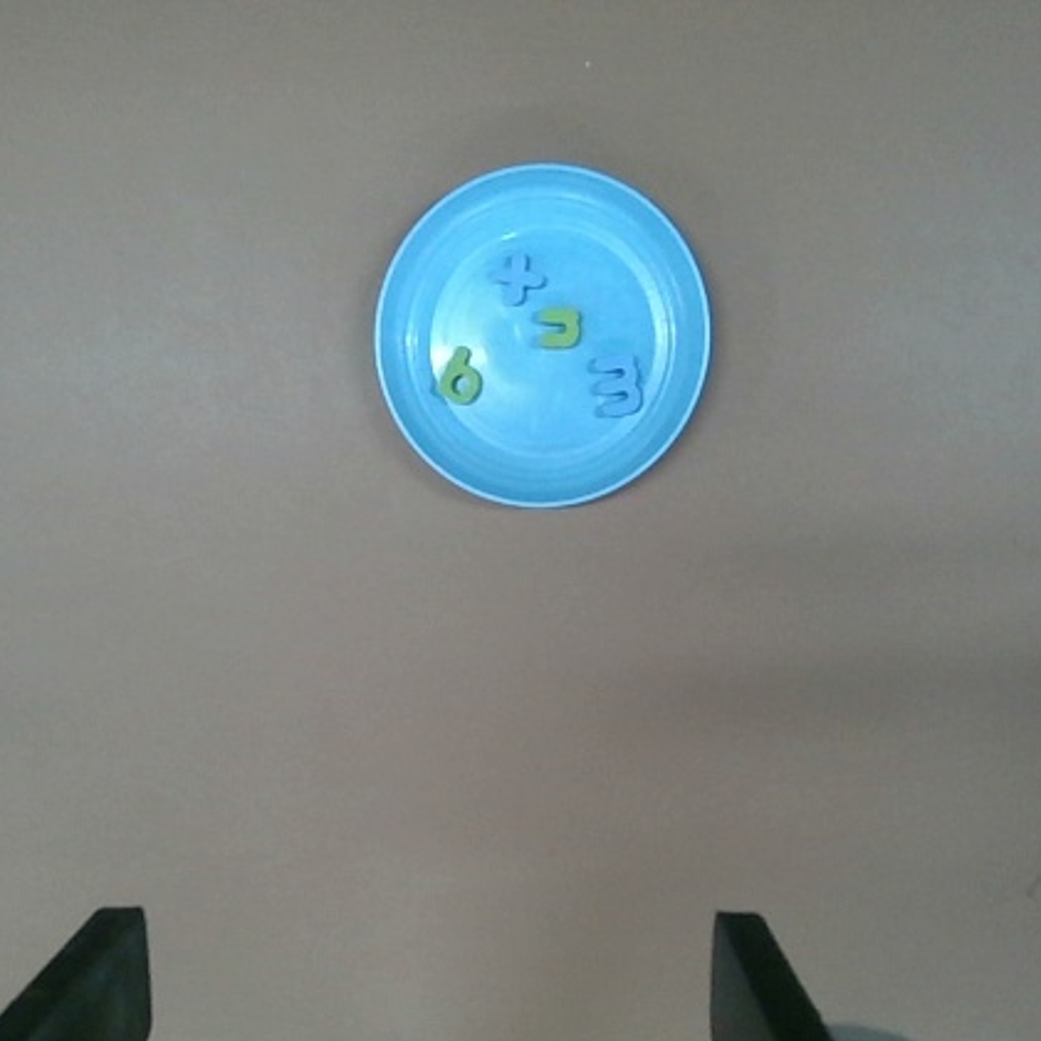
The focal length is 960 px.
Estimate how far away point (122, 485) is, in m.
0.62
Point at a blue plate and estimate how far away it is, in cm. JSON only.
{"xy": [545, 327], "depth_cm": 58.8}
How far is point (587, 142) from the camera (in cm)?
57.5
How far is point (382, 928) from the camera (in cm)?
66.4
